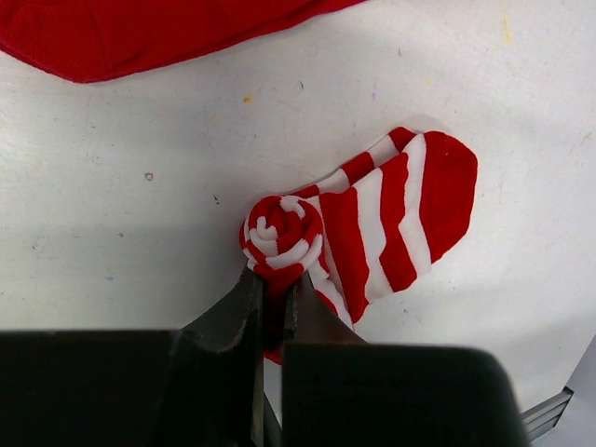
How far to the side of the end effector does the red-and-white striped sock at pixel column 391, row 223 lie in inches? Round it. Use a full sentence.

Centering the tool tip on the red-and-white striped sock at pixel column 391, row 223 calls for a sideways translation of 2 inches right.

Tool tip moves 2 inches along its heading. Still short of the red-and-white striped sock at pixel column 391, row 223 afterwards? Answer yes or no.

no

